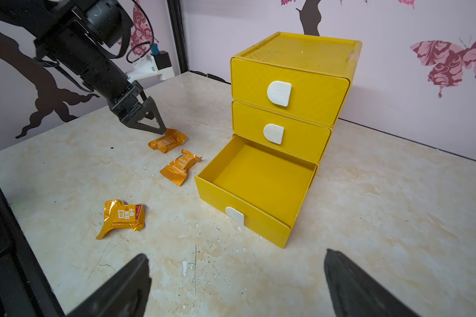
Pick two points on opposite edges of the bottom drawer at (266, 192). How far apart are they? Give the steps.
Actual span: about 20.5 cm
Edges: (205, 167), (300, 206)
Span in pixels = sqrt((300 - 205)^2 + (206 - 167)^2) = 103 px
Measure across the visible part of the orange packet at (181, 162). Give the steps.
Actual span: about 7.7 cm
Edges: (169, 179), (190, 152)
Span in pixels = sqrt((190 - 169)^2 + (179 - 152)^2) = 34 px
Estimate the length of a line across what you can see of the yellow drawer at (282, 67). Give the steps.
Actual span: about 18.2 cm
Edges: (235, 55), (350, 85)
Span in pixels = sqrt((350 - 235)^2 + (85 - 55)^2) = 119 px
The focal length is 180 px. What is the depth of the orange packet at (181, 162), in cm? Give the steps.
Depth = focal length * actual span / span in pixels = 180 * 7.7 / 34 = 40.8 cm
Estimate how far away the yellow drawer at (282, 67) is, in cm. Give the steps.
Depth = focal length * actual span / span in pixels = 180 * 18.2 / 119 = 27.5 cm
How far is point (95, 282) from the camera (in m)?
0.279
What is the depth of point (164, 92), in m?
0.724
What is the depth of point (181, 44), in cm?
85.7
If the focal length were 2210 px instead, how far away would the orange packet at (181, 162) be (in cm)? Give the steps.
Depth = focal length * actual span / span in pixels = 2210 * 7.7 / 34 = 500.5 cm
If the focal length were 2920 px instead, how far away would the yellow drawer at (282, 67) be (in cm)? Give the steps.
Depth = focal length * actual span / span in pixels = 2920 * 18.2 / 119 = 446.6 cm
